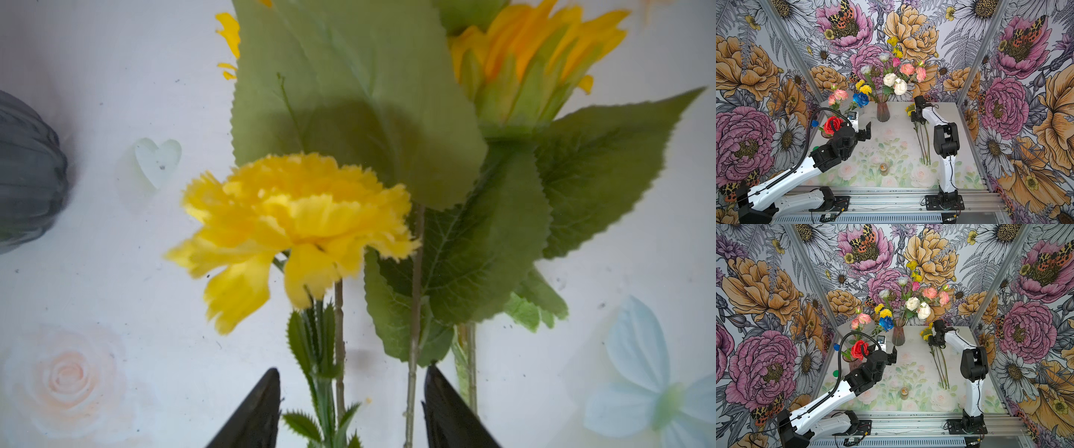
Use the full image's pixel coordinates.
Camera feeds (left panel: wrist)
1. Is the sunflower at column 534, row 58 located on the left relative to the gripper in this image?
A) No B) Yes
A)
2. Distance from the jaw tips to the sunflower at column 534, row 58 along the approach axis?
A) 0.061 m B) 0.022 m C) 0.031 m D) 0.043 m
D)
